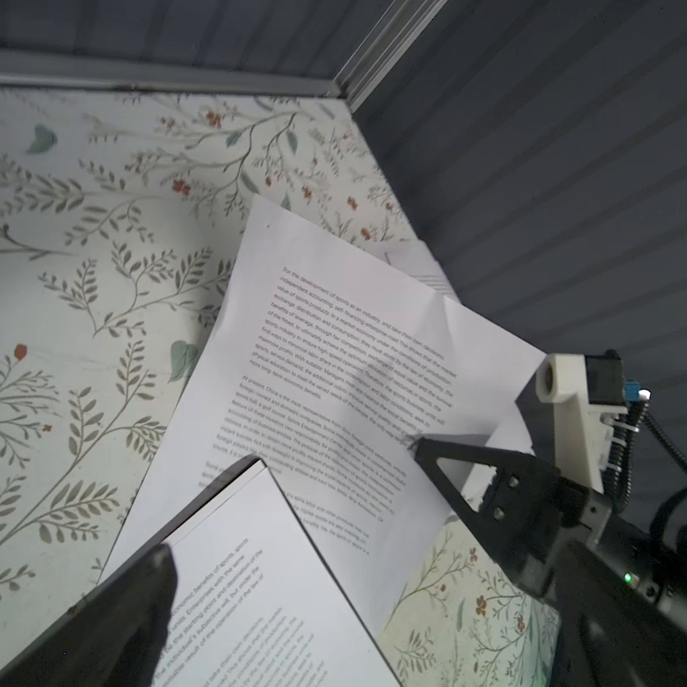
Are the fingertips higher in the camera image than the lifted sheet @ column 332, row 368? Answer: no
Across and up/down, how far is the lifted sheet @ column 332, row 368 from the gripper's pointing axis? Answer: left 0.020 metres, down 0.047 metres
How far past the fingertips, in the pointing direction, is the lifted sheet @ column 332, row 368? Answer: approximately 0.172 metres
